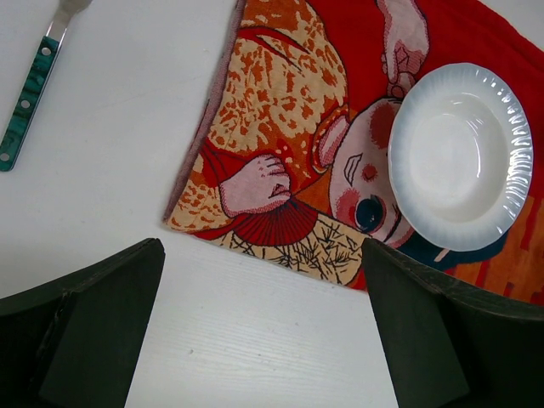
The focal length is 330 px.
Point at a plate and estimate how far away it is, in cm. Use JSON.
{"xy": [460, 152], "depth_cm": 40.0}
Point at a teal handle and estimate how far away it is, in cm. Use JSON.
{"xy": [46, 55], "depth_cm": 27.0}
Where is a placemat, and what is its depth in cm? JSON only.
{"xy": [282, 184], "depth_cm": 33.7}
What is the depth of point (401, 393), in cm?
10.7
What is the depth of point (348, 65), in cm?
35.4
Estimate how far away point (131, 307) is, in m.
0.12
